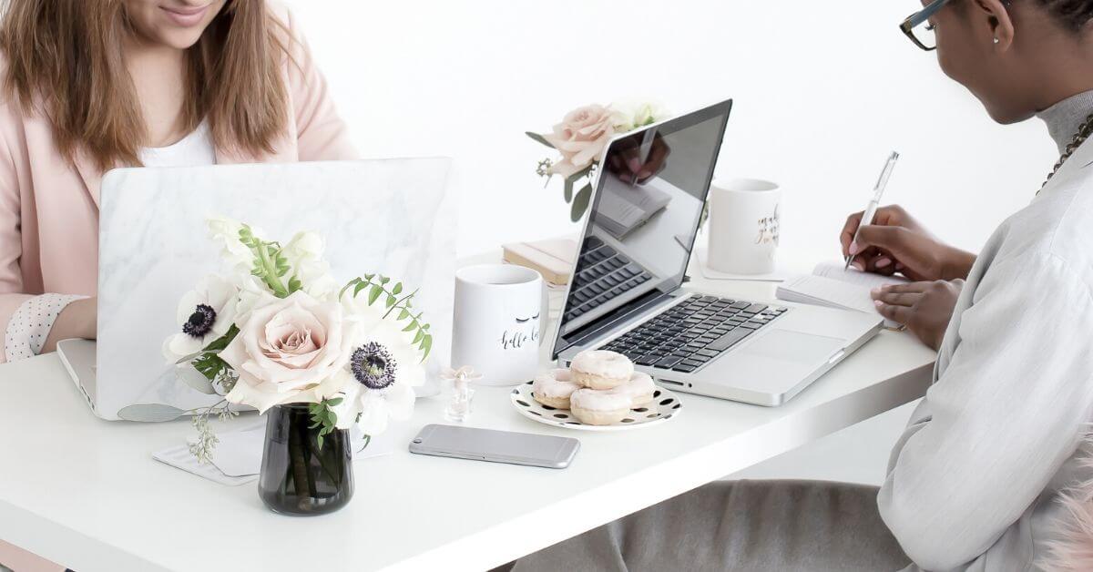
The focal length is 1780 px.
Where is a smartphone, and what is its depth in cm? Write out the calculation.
Position in the image: (495, 446)
Edge pixels: (410, 442), (576, 453)
Apparent span = sqrt((576 - 410)^2 + (453 - 442)^2) = 166 px
Actual span: about 12.9 cm
Depth = focal length * actual span / apparent span = 1780 * 12.9 / 166 = 138.3 cm
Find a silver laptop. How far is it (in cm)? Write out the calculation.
Position in the image: (272, 205)
Edge pixels: (59, 346), (446, 188)
Apparent span = sqrt((446 - 59)^2 + (346 - 188)^2) = 418 px
Actual span: about 33.0 cm
Depth = focal length * actual span / apparent span = 1780 * 33.0 / 418 = 140.5 cm
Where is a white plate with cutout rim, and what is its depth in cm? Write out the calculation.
Position in the image: (568, 421)
Edge pixels: (514, 406), (678, 414)
Apparent span = sqrt((678 - 514)^2 + (414 - 406)^2) = 164 px
Actual span: about 13.3 cm
Depth = focal length * actual span / apparent span = 1780 * 13.3 / 164 = 144.4 cm
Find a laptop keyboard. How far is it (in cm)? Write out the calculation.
Position in the image: (692, 333)
Edge pixels: (602, 349), (783, 310)
Apparent span = sqrt((783 - 602)^2 + (349 - 310)^2) = 185 px
Actual span: about 17.1 cm
Depth = focal length * actual span / apparent span = 1780 * 17.1 / 185 = 164.5 cm
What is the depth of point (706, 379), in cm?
150.7
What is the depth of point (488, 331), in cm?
151.6
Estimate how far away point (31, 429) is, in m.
1.409
